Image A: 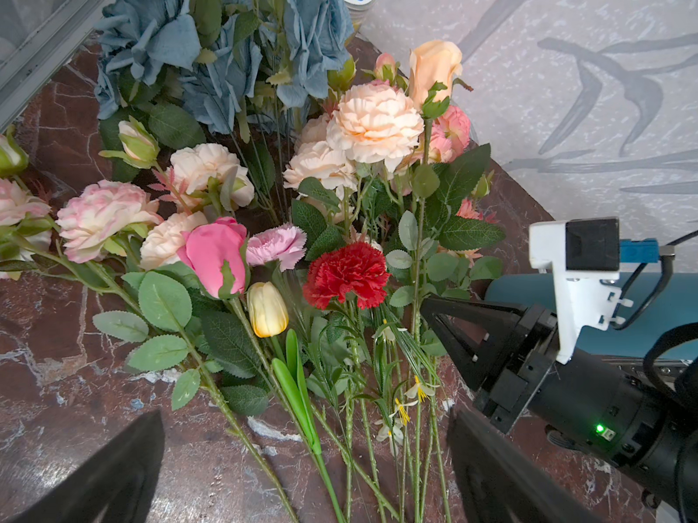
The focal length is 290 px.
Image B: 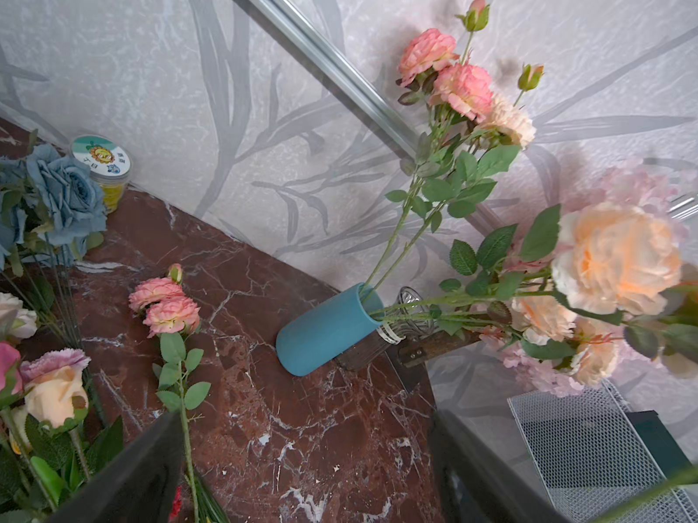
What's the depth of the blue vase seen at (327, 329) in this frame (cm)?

Roughly 49.4 centimeters.

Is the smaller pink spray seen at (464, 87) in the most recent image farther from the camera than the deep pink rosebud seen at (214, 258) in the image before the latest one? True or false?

True.

